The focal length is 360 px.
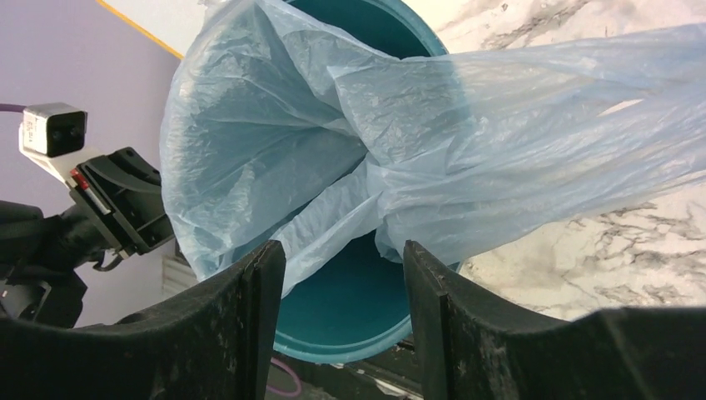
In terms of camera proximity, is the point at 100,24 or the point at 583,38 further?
the point at 100,24

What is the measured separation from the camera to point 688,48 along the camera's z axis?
138 mm

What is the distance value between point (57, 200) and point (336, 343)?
0.679 metres

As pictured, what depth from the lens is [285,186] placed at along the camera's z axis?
30.9 cm

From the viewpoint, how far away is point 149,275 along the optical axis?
32.28 inches

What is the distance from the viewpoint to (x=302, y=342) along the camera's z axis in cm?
24.7

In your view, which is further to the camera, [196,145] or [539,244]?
[539,244]

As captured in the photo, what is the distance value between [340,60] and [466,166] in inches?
3.27

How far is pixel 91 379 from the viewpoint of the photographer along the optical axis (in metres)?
0.046

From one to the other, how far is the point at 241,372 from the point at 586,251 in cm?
39.8

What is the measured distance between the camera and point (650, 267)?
0.351 metres

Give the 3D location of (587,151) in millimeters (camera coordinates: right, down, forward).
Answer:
(95, -21, 146)

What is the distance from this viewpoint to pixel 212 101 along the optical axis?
26.2 cm

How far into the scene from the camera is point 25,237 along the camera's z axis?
1.085 feet

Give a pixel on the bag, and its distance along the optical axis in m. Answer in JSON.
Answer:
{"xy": [583, 108], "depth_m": 0.147}

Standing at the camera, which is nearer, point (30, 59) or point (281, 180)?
point (281, 180)

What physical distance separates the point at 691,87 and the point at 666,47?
18mm

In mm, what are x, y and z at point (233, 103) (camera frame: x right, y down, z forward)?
(-90, -73, 267)
